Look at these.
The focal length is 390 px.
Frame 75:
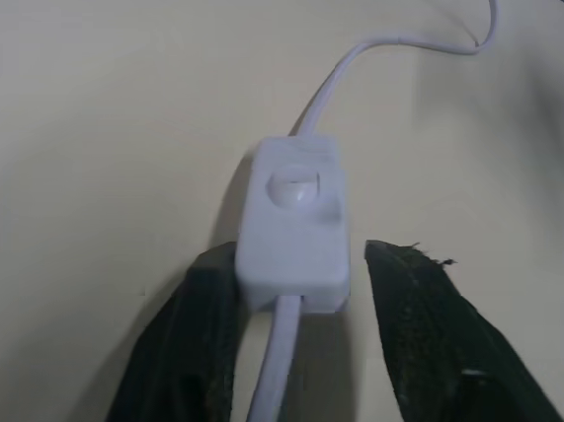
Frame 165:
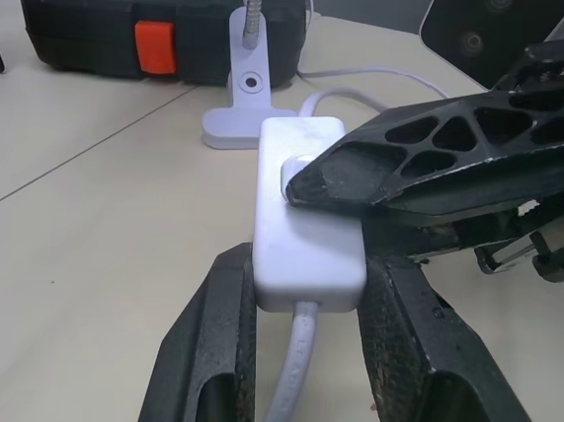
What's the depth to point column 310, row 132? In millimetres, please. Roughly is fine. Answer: around 97 mm
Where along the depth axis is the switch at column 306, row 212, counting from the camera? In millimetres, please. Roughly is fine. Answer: around 84 mm
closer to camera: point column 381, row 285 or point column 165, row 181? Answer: point column 381, row 285
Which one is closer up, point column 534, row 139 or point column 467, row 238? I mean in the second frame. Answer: point column 534, row 139
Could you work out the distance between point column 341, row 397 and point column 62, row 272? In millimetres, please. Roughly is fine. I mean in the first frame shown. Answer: around 73 mm
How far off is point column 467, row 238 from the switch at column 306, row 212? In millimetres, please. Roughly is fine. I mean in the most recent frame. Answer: around 65 mm
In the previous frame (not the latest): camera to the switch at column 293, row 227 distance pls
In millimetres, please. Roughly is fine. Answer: around 91 mm
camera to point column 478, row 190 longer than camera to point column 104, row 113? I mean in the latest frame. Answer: no
